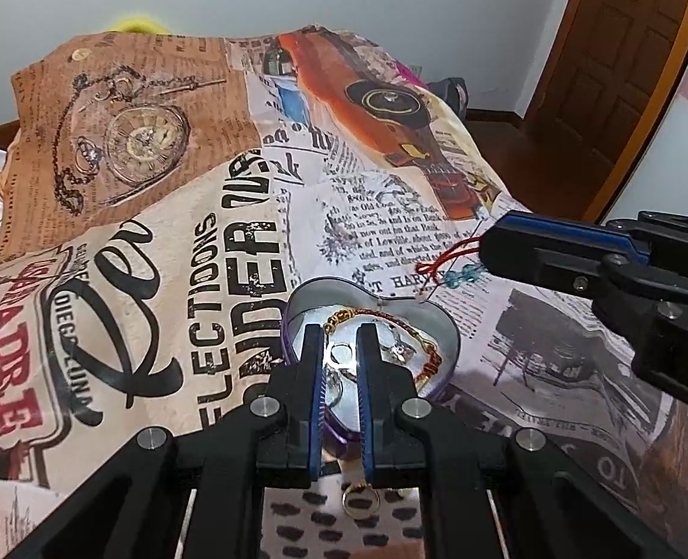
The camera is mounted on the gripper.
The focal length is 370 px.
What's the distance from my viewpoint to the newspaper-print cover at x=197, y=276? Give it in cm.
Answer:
About 24.0 centimeters.
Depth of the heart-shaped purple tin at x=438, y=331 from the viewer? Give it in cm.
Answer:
About 21.1 centimeters.
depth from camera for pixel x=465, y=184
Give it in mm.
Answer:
About 368 millimeters.
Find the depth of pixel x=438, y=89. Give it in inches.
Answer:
About 56.4 inches.
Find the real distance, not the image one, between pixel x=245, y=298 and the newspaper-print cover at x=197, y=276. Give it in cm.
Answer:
About 3.7 centimeters.
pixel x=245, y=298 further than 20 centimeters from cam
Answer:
Yes.
